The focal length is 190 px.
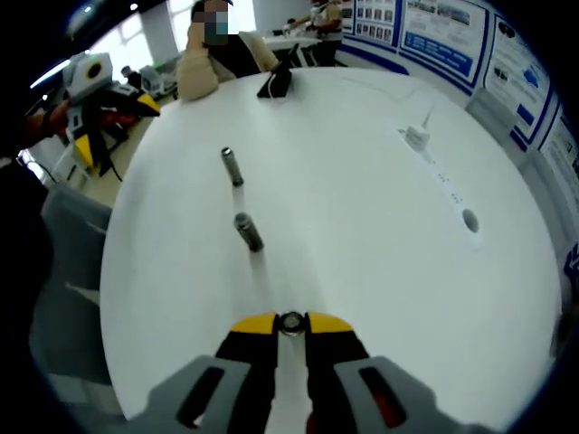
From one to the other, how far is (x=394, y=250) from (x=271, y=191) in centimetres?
16.2

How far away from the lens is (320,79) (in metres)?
0.444

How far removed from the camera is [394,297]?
163mm

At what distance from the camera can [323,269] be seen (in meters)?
0.183

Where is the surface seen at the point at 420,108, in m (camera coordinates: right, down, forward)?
(0.354, -0.319, 0.366)

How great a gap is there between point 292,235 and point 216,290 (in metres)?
0.100

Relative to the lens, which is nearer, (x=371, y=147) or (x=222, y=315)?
(x=222, y=315)

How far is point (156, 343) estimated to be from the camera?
14.2 cm

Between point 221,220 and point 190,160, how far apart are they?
15.2 cm

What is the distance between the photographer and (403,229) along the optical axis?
199mm

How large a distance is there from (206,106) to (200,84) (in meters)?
0.117

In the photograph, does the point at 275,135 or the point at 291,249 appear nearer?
the point at 291,249

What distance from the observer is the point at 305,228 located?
0.206 meters

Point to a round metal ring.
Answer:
(290, 323)

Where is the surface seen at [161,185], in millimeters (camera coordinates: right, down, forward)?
(-217, -63, 256)

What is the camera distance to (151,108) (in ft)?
0.535

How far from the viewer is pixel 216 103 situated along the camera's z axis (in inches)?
15.60

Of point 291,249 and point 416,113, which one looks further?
point 416,113
